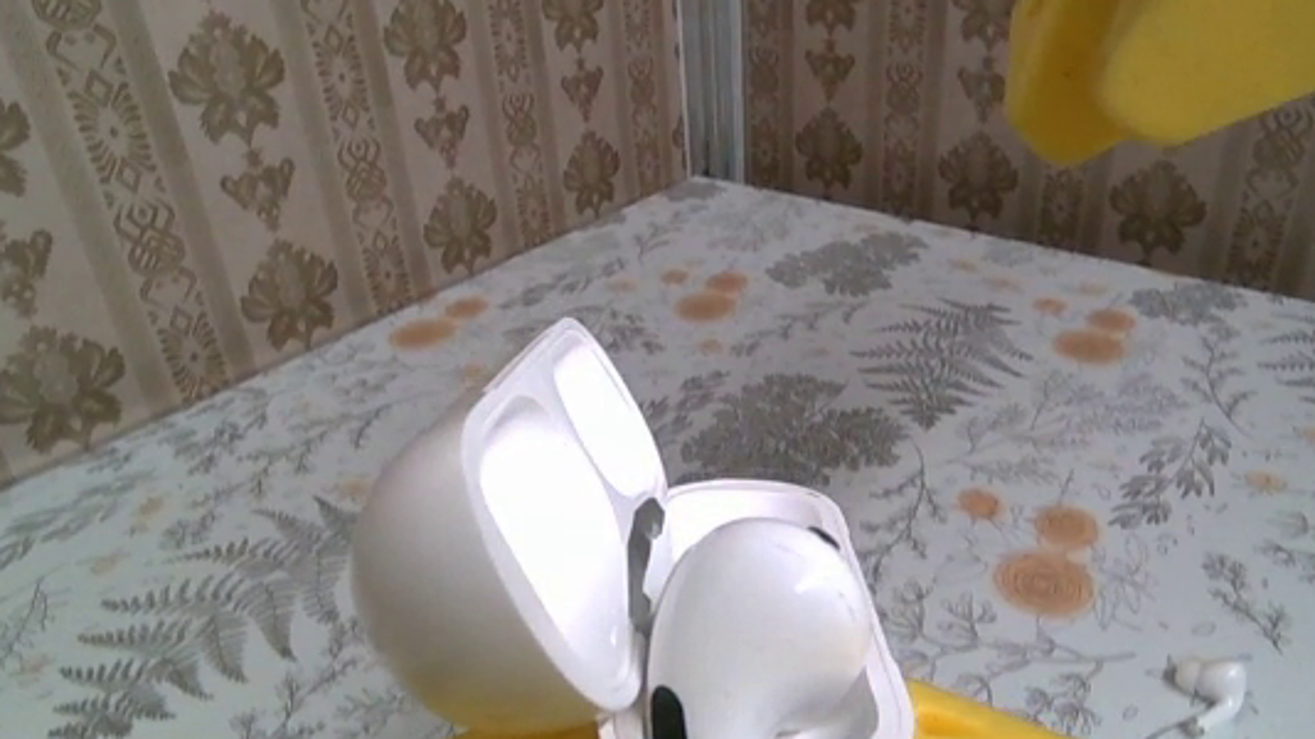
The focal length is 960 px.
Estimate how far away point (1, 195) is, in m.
0.476
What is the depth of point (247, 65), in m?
0.557
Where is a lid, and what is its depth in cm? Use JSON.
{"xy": [550, 474], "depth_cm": 6.9}
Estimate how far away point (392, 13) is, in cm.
62.3
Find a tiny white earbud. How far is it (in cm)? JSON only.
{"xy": [762, 629], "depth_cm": 6.2}
